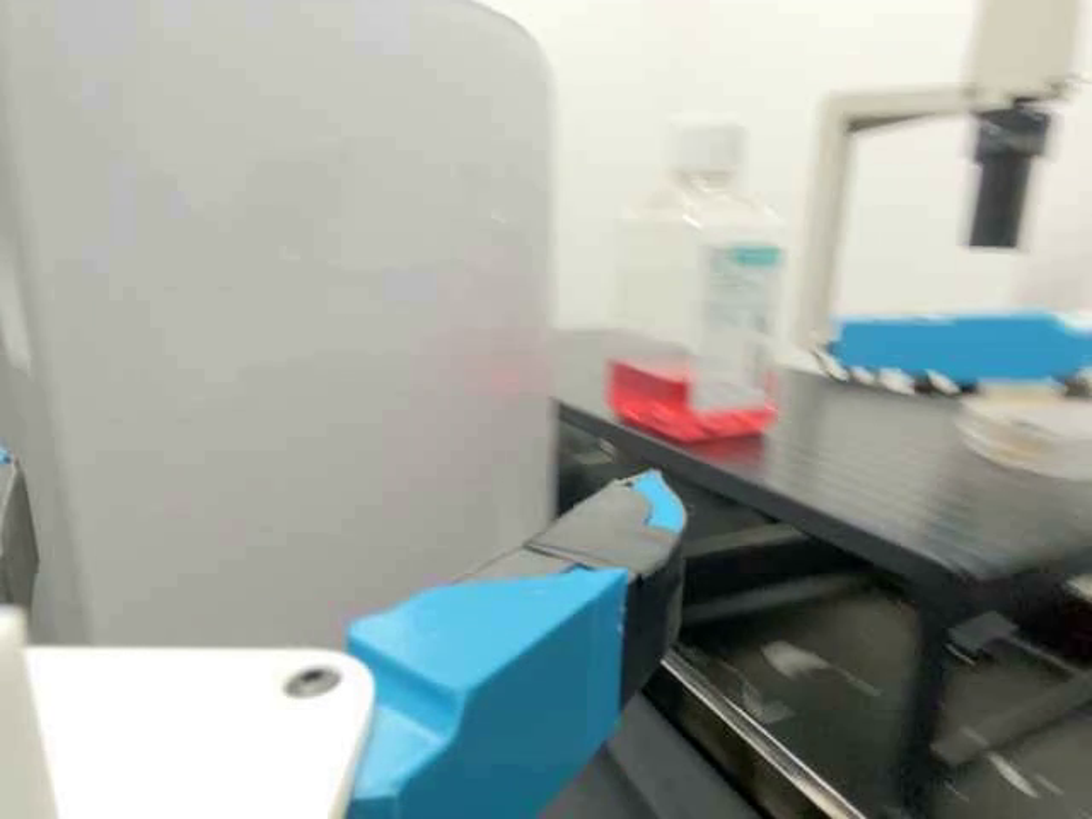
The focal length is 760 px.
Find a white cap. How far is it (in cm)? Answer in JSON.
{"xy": [707, 140], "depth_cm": 38.3}
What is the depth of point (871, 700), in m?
0.418
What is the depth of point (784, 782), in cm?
31.6
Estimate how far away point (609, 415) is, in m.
0.430
